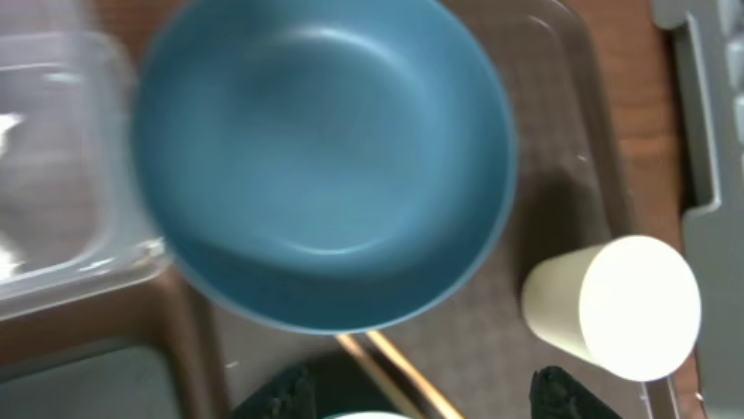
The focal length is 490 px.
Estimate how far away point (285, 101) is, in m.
0.294
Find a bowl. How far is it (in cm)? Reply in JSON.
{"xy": [324, 142], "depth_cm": 30.0}
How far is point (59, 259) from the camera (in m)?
0.249
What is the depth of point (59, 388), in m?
0.244
